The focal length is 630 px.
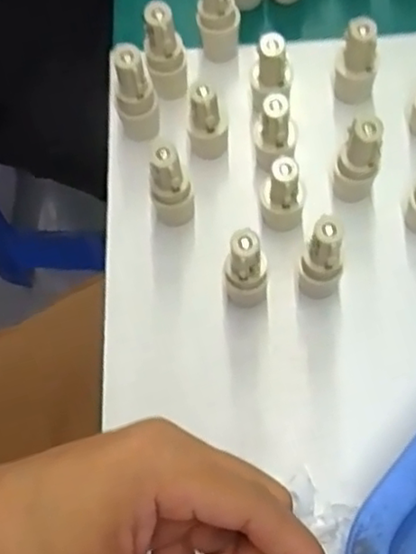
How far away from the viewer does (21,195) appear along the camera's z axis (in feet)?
4.44

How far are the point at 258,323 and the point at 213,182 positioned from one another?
8.9 centimetres

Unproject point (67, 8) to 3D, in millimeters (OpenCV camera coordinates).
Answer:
(-114, -215, 569)

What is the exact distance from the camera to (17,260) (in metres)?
1.04

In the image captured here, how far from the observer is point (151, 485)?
0.590 ft

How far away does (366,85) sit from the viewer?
0.36 meters

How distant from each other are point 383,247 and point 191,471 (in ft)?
0.65

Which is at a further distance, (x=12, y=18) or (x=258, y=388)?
(x=12, y=18)

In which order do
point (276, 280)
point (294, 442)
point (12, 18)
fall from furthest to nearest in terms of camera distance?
1. point (12, 18)
2. point (276, 280)
3. point (294, 442)

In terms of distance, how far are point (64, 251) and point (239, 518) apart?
2.898ft

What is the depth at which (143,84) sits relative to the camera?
0.35 meters

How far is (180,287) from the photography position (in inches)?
13.48

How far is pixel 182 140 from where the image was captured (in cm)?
36.4

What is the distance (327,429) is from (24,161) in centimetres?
51.8

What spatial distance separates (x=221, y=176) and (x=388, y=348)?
0.14 m

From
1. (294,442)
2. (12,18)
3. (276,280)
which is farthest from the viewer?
(12,18)

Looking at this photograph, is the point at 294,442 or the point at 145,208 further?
the point at 145,208

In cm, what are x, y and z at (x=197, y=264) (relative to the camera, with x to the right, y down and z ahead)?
(-0.5, -0.5, 34.6)

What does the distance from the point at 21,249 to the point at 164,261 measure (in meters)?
0.73

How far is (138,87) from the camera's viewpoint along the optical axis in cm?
34.4

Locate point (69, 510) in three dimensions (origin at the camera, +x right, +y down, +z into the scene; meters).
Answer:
(-0.041, 0.069, 0.178)

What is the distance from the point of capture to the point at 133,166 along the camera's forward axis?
0.37m
